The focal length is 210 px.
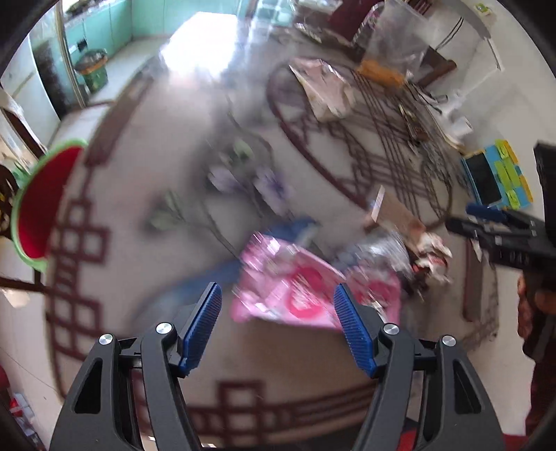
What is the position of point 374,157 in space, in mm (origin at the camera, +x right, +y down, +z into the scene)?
(142, -114, 282)

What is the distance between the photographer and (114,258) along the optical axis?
152mm

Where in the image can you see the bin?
[38,204]

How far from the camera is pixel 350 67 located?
0.39m

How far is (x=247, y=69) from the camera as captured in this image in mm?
277

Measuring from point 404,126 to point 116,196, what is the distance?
51.0 centimetres

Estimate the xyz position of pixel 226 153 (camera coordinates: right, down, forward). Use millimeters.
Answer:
(-56, -87, 215)

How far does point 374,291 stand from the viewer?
7.54 inches

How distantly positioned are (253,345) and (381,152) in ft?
1.04

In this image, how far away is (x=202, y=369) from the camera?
0.15m

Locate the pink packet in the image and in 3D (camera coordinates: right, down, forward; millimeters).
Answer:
(299, 295), at (18, 52, 175)

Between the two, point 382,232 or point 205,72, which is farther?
point 205,72

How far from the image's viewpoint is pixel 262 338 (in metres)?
0.17

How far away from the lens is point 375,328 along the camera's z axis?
0.08 metres

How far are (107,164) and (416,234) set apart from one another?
38.3cm

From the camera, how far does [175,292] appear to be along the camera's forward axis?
0.16m

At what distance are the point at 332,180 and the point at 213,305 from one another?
0.648 ft

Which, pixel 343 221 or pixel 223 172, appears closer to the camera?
pixel 223 172

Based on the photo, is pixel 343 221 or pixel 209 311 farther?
pixel 343 221
